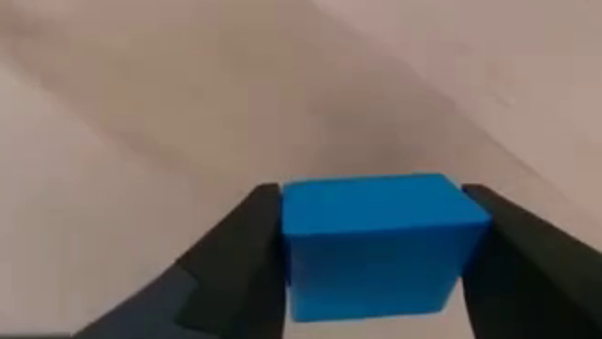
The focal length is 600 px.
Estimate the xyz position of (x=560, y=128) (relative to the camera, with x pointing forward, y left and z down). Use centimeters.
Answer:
(12.7, -5.6, -0.9)

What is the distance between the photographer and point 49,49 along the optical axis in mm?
115

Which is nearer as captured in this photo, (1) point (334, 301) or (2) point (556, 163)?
(1) point (334, 301)

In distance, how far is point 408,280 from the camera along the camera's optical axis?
3.77 inches

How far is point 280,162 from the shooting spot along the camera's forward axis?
0.123 metres

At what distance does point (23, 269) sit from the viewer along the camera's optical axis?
123 mm

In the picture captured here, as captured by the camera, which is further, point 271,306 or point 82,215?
point 82,215

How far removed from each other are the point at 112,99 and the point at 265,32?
33mm

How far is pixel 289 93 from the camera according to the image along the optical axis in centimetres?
12.0

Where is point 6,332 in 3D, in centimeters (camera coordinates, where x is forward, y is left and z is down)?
(12.5, 6.0, 3.3)

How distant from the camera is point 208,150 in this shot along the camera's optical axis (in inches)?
4.77

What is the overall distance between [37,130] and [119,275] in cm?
3.3

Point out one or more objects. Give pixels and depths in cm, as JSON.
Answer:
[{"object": "blue block", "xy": [376, 243], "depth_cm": 8.9}]

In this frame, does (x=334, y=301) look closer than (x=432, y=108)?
Yes

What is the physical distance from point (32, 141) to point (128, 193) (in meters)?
0.021

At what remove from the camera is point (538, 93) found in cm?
12.5

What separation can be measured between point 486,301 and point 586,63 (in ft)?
0.221

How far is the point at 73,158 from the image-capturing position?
119 mm
